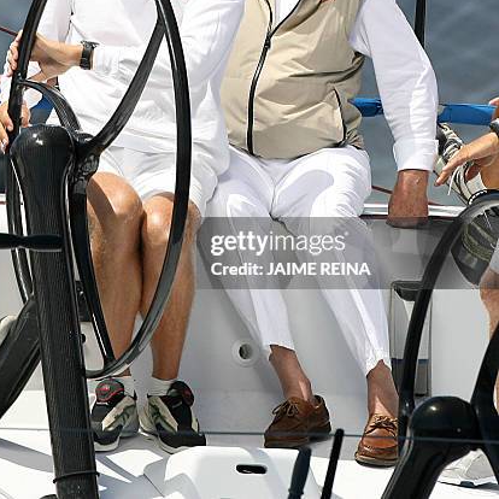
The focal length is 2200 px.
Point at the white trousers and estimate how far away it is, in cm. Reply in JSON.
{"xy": [291, 204], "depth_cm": 501.2}
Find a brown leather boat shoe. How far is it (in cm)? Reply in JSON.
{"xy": [298, 423], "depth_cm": 430.6}
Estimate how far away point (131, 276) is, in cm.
472.2
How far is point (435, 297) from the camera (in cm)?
423.1
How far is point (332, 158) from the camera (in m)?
5.186
